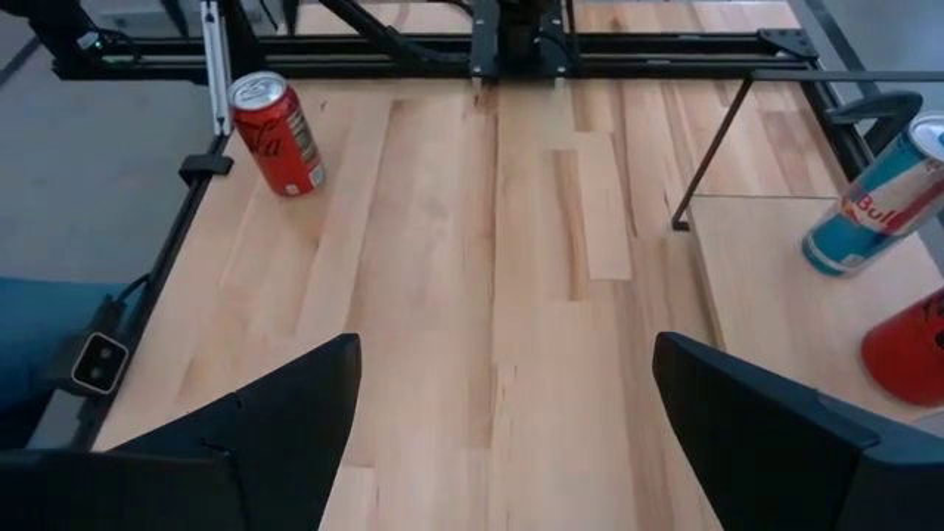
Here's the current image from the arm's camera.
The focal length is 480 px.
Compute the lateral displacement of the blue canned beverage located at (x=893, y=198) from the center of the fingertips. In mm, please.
Right by 289 mm.

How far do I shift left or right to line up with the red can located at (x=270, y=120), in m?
Left by 0.198 m.

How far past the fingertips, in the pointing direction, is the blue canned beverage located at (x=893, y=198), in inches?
9.2 in.

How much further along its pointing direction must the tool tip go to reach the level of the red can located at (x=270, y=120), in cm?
37.2 cm.

